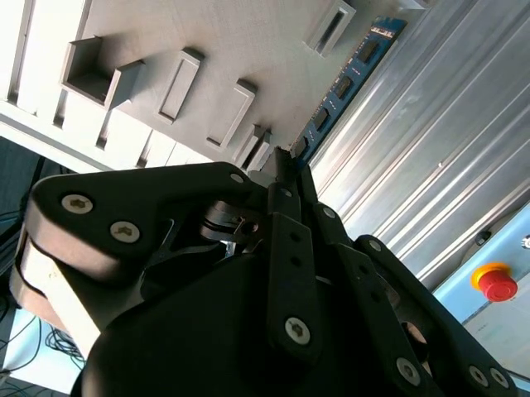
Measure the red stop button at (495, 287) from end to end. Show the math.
Real size ≈ 3.5 cm
Opposite edges: (485, 264), (501, 301)
Apparent size = √((501 - 485)² + (301 - 264)²) = 40 px
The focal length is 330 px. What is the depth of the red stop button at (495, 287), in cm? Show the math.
Depth = focal length × real size / apparent size = 330 × 3.5 / 40 = 28.9 cm
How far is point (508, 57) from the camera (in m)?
0.25
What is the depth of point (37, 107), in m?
0.28
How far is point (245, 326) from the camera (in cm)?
7.0
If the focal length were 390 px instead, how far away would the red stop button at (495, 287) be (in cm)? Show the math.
Depth = focal length × real size / apparent size = 390 × 3.5 / 40 = 34.1 cm
